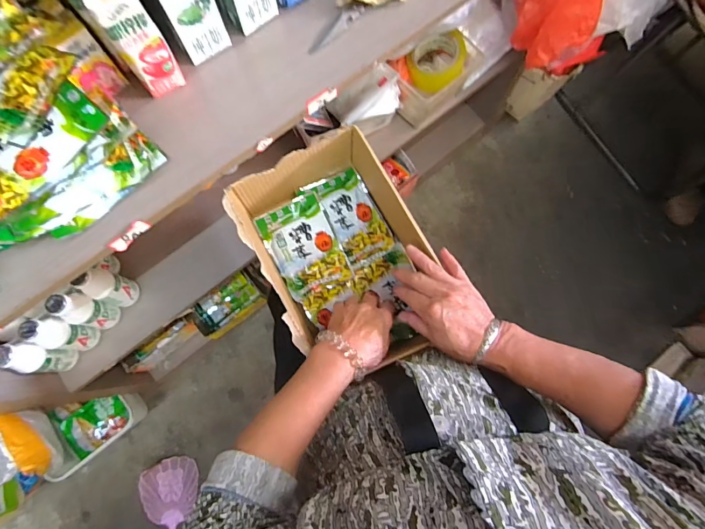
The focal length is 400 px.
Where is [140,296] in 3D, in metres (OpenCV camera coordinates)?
(-0.404, 0.061, 0.759)

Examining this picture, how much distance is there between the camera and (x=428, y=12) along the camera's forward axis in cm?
53.2

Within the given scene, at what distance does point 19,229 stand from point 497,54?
889mm

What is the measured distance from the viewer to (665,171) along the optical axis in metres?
1.23

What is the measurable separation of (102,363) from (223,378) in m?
0.41

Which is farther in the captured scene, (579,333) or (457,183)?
(457,183)

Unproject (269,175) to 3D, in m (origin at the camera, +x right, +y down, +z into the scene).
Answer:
(-0.115, -0.122, 0.551)

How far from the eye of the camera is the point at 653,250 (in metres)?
1.25

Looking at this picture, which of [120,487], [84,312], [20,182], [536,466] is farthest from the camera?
[120,487]

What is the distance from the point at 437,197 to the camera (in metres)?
1.24

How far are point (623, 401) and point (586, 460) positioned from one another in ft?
0.41

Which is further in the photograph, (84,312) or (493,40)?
(493,40)

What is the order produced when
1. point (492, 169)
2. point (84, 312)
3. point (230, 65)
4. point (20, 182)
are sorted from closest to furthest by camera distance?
point (20, 182)
point (230, 65)
point (84, 312)
point (492, 169)

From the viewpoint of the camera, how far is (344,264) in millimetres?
611

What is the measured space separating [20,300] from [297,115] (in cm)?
37.6

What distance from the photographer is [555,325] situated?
42.77 inches

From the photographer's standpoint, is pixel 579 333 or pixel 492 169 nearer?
pixel 579 333

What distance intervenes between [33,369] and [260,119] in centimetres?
52.7

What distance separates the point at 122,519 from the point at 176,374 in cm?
37.5

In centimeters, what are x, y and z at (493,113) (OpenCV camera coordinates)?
(44.0, -47.2, 124.7)

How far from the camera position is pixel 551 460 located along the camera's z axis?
0.982 ft

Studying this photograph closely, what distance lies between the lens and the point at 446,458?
316 millimetres

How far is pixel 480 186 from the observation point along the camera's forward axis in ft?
4.14
